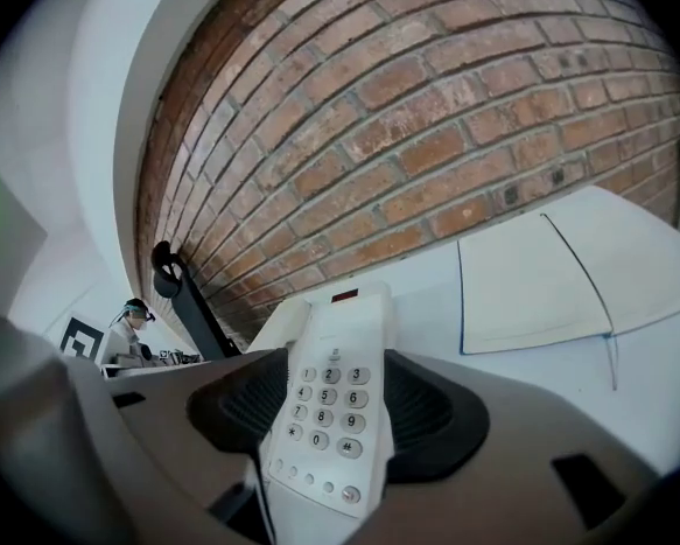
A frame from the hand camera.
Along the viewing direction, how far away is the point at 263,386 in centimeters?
7.2 cm
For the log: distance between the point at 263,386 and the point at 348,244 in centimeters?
30.9 cm
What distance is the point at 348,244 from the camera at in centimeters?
35.5 cm
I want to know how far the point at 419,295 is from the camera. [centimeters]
24.0 cm
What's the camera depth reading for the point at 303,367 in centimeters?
17.0 cm
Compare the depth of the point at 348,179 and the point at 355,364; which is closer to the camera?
the point at 355,364
